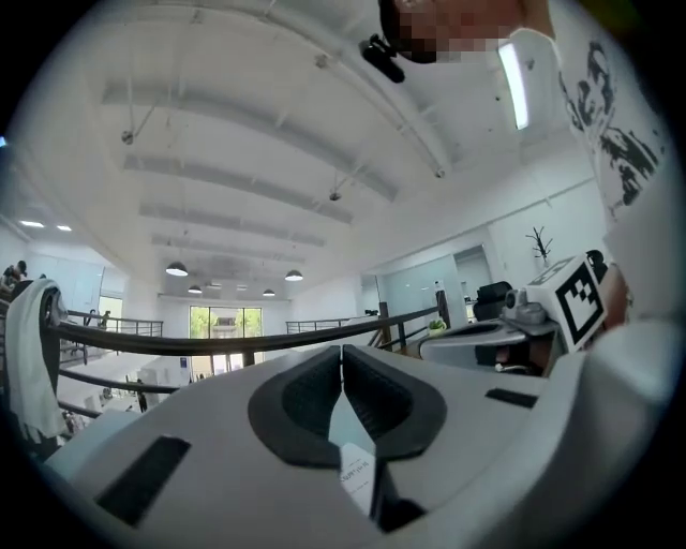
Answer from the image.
From the lens, pixel x=353, y=191 is about 3.64 meters away.
distance from pixel x=434, y=204 to pixel x=271, y=257 is roughly 5.48 meters
Between pixel x=271, y=257 and pixel x=397, y=234, the one that lies farther from the camera is pixel x=271, y=257.
